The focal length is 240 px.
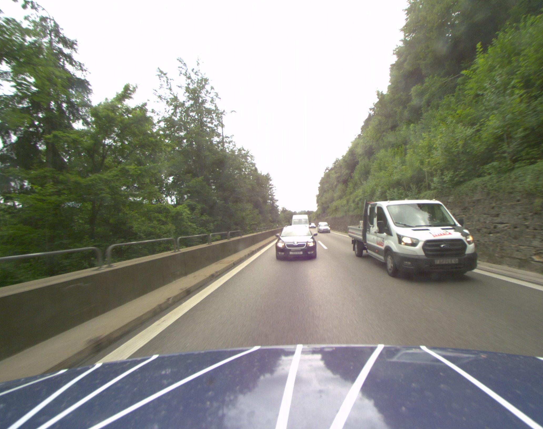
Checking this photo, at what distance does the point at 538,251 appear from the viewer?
17.5 feet

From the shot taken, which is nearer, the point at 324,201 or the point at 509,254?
the point at 509,254

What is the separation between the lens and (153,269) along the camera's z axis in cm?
568

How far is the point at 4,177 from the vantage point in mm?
13536

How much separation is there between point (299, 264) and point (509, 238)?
6799mm

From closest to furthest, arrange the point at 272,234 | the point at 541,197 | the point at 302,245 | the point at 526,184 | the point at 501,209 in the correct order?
the point at 541,197 → the point at 526,184 → the point at 501,209 → the point at 302,245 → the point at 272,234

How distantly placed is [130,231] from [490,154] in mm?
16694

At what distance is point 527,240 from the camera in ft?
18.6

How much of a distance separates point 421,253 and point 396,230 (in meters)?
1.04

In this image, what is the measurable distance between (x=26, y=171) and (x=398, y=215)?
1875 centimetres

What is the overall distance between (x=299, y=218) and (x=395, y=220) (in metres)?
18.4

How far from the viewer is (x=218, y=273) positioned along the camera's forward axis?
25.9 ft

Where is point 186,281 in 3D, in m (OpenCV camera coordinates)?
(-2.33, 1.91, 7.00)

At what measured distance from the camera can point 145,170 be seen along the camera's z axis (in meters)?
12.2

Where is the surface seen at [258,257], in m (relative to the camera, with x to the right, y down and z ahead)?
(-0.54, 2.19, 12.21)

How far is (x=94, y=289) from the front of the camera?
4164 millimetres

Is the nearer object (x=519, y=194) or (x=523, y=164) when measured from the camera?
(x=519, y=194)

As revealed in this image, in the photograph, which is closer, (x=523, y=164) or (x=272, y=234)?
(x=523, y=164)

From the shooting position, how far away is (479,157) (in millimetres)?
9470

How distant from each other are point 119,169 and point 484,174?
15632mm

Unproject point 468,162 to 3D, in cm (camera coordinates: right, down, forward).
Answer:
(807, -213, 897)

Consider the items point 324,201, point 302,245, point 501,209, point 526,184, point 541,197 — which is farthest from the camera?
point 324,201

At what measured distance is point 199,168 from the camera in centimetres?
3110
